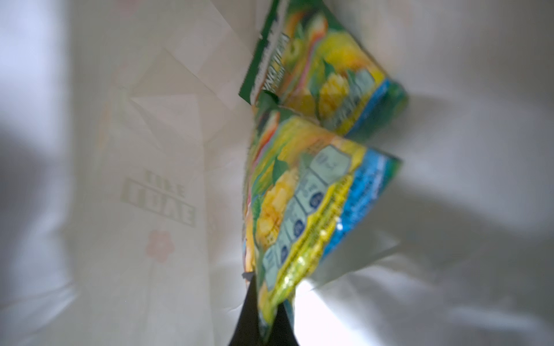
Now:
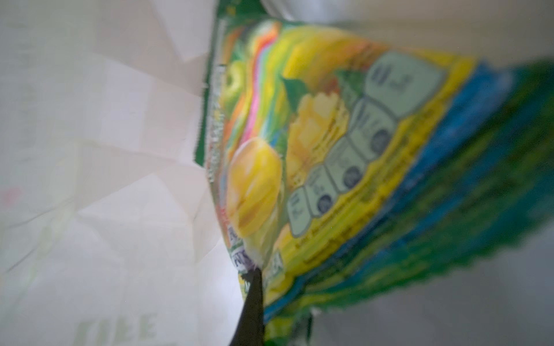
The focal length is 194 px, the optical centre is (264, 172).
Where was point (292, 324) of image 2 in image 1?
moved
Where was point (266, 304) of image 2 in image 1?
on the gripper
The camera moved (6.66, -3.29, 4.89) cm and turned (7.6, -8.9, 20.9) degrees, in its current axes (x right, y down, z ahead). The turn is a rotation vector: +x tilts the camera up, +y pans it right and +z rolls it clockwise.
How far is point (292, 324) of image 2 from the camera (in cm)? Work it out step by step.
In image 1: it moved, so can't triangulate
Depth by eye ≈ 6.4 cm
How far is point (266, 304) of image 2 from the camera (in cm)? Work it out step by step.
In image 1: it moves with the camera, so can't triangulate
Depth by eye ≈ 7.0 cm
